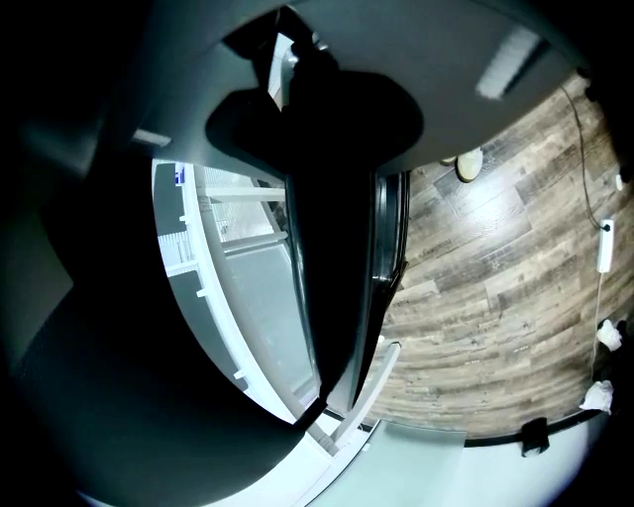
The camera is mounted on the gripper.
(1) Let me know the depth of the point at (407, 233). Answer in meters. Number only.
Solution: 0.660
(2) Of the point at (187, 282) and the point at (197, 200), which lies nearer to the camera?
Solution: point at (197, 200)
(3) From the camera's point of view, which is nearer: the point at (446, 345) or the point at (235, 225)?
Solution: point at (446, 345)
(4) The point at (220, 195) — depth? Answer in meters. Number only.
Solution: 0.532
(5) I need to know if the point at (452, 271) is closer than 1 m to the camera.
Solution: yep
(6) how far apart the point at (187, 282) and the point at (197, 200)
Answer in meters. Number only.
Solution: 0.583
